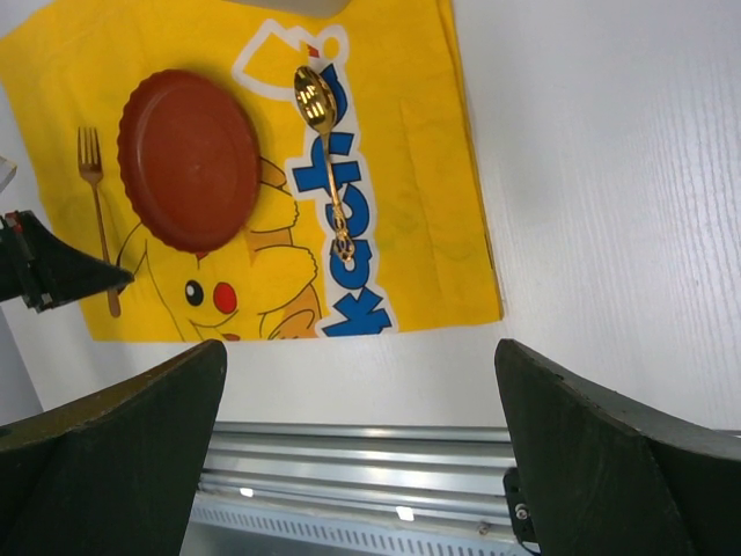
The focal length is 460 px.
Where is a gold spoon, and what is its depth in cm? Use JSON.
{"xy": [315, 99], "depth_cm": 36.3}
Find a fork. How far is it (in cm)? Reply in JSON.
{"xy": [88, 147], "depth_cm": 51.5}
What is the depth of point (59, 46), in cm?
49.2
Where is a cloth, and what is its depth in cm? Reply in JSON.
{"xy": [73, 64], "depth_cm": 49.0}
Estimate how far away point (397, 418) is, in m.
0.439
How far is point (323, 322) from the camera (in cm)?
43.8
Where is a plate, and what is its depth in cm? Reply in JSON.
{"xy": [189, 151], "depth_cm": 45.1}
